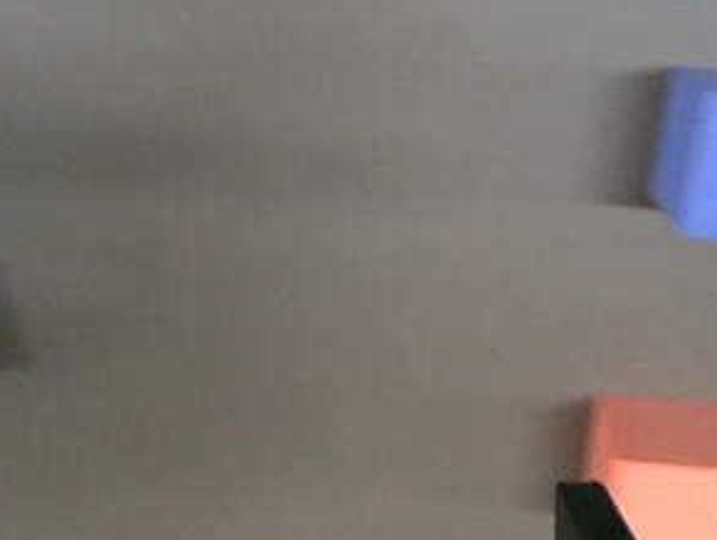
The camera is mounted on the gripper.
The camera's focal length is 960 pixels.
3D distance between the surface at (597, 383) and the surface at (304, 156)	18.4 cm
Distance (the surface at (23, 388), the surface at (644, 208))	33.5 cm
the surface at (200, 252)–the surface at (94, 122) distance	8.3 cm
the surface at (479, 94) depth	43.3 cm
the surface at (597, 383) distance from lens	48.5 cm
